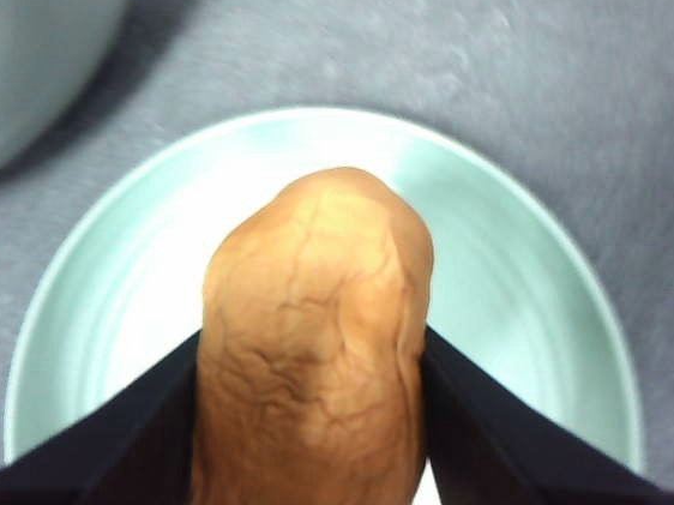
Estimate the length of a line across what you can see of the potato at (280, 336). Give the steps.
Real size ≈ 4.4 cm
Edges: (201, 333), (423, 342)
Size in pixels = √((423 − 201)² + (342 − 333)²) = 222 px
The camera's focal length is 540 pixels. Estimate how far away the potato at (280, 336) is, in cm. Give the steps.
Distance = focal length × real size ÷ size in pixels = 540 × 4.4 ÷ 222 = 10.7 cm
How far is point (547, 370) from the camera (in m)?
0.180
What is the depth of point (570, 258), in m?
0.169
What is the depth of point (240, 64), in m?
0.234
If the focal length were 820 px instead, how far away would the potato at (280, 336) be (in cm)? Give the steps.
Distance = focal length × real size ÷ size in pixels = 820 × 4.4 ÷ 222 = 16.3 cm
